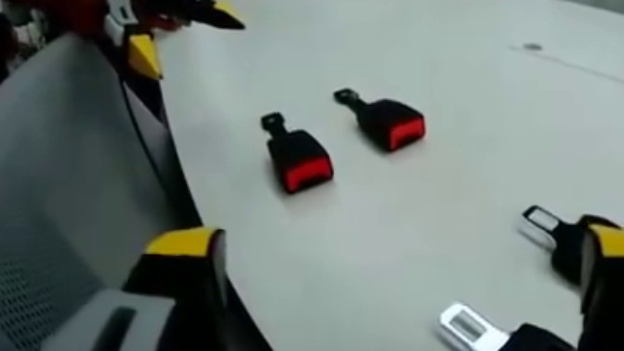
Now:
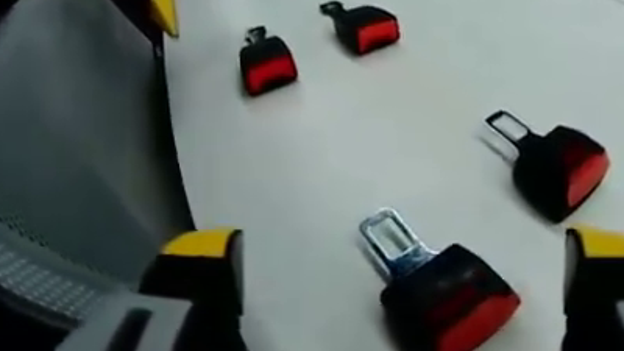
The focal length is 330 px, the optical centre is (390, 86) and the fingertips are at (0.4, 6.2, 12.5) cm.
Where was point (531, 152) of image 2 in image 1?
[564, 239]
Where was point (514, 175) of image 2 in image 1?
[552, 261]
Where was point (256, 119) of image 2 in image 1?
[299, 221]
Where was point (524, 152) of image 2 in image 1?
[559, 240]
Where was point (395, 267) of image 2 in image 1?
out of view
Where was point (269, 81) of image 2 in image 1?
[306, 181]
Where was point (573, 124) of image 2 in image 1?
[595, 212]
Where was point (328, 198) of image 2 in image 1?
[395, 299]
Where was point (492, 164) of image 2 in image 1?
[533, 253]
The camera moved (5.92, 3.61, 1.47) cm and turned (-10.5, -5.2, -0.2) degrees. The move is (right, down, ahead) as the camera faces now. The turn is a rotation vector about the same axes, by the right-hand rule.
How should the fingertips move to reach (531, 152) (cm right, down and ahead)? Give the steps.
In image 1: (564, 239)
Lens distortion: too large to triangulate
Estimated depth ≈ 17.5 cm
Right of the camera ≈ 8.1 cm
Down from the camera ≈ 3.8 cm
Offset = (right, down, depth) - fingertips = (8.1, 3.8, 17.5) - (0.4, 6.2, 12.5) = (7.7, -2.4, 5.0) cm
Would the fingertips close on that exact spot? no
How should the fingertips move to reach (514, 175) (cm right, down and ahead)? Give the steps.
In image 1: (552, 261)
Lens distortion: too large to triangulate
Estimated depth ≈ 18.4 cm
Right of the camera ≈ 7.5 cm
Down from the camera ≈ 5.4 cm
Offset = (right, down, depth) - fingertips = (7.5, 5.4, 18.4) - (0.4, 6.2, 12.5) = (7.1, -0.8, 5.9) cm
Would the fingertips close on that exact spot? no
